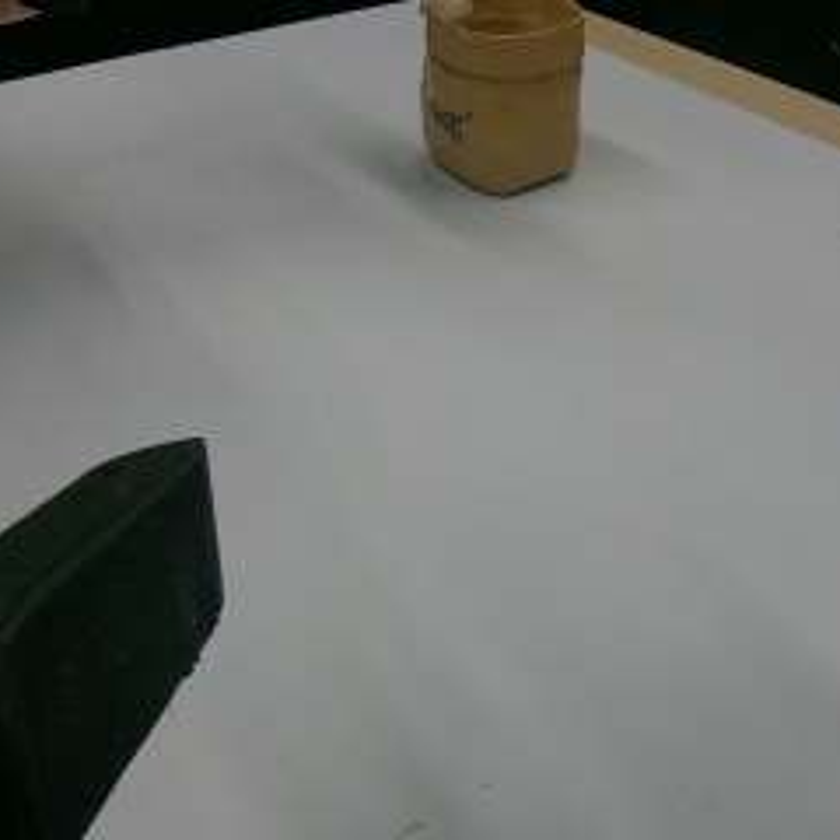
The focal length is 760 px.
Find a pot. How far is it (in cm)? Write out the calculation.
Position in the image: (502, 96)
Opposite edges: (421, 98), (579, 98)
Span in pixels = 579 - 421 = 158 px
Real span ≈ 7.5 cm
Distance = focal length × real span / span in pixels = 760 × 7.5 / 158 = 36.1 cm
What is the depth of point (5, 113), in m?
0.452
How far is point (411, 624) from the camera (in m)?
0.204
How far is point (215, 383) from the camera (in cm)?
27.5
